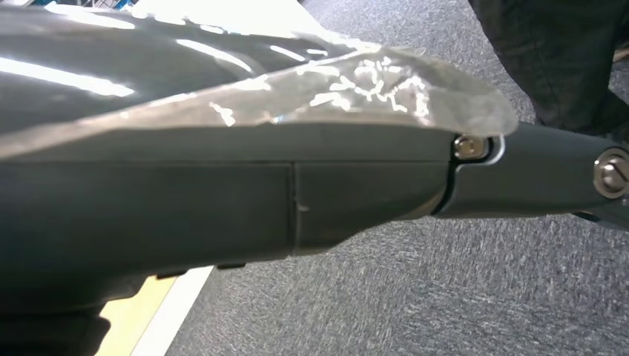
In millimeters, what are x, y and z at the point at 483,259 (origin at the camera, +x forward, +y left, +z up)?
(508, -269, -134)

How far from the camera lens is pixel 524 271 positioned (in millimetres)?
468

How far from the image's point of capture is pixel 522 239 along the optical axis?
1.578ft

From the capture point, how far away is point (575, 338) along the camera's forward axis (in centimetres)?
41.1

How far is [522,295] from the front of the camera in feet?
1.510

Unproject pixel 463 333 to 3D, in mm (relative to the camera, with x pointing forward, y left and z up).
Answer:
(492, -230, -245)

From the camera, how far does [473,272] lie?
511 millimetres

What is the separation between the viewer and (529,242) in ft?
1.563

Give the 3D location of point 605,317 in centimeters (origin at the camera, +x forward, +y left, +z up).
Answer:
(40.1, -36.7, -17.9)

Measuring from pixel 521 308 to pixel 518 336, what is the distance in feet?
0.125

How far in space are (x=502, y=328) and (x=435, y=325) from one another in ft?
0.330

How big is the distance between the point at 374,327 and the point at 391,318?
3.9 centimetres

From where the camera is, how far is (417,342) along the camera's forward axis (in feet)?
1.742

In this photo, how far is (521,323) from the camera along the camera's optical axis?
45.0 cm

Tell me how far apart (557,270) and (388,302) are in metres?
0.269

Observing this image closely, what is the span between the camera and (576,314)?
0.418m

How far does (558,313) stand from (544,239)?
0.100m

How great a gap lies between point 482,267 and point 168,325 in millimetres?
1027
